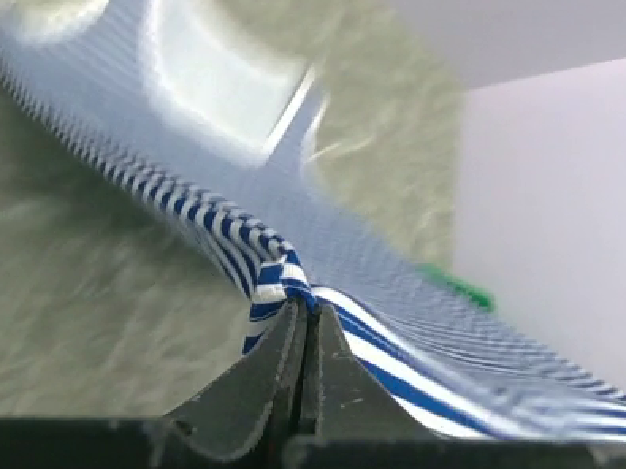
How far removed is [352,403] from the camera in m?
0.086

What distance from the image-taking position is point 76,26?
47.2cm

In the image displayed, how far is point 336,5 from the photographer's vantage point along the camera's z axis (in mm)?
747

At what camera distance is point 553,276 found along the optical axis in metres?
0.888

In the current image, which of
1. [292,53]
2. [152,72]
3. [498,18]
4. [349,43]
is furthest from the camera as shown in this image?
[498,18]

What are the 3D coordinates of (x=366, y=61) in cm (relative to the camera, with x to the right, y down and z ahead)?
(7.0, -22.3, 79.7)

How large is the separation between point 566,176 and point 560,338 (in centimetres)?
24.0

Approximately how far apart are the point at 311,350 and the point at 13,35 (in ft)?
1.357

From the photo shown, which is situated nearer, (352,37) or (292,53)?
(292,53)

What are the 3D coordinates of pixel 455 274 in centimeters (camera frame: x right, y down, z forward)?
(22.6, 6.4, 97.3)

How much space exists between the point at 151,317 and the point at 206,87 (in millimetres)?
215

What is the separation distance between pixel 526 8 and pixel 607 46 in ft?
0.517

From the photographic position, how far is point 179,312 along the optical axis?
1.754ft

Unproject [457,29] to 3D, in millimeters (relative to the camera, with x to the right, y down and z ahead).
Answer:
(207, -293, 880)

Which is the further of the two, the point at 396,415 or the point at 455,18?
the point at 455,18

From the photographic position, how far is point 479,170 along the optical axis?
1.000 m

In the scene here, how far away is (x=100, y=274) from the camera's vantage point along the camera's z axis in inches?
18.78

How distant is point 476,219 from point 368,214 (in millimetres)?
279

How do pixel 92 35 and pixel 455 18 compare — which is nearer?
pixel 92 35

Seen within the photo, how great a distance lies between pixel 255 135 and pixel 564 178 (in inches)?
20.49

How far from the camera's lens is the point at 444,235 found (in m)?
0.950

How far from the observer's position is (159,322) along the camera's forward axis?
517mm

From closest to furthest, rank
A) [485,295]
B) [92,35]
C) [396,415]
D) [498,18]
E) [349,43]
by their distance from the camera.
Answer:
[396,415] → [92,35] → [349,43] → [498,18] → [485,295]
